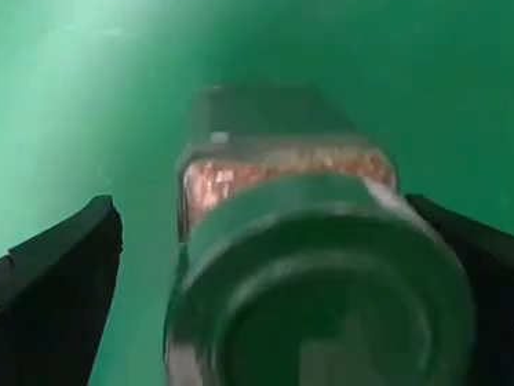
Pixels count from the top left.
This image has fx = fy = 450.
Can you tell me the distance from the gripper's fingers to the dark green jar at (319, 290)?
Distance is 1.9 in.
